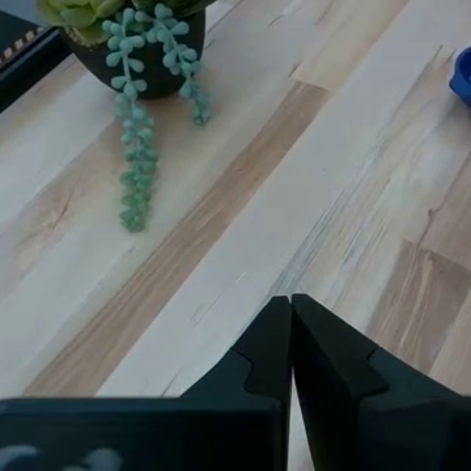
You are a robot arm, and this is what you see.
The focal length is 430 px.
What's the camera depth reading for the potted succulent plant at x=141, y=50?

Depth: 11 in.

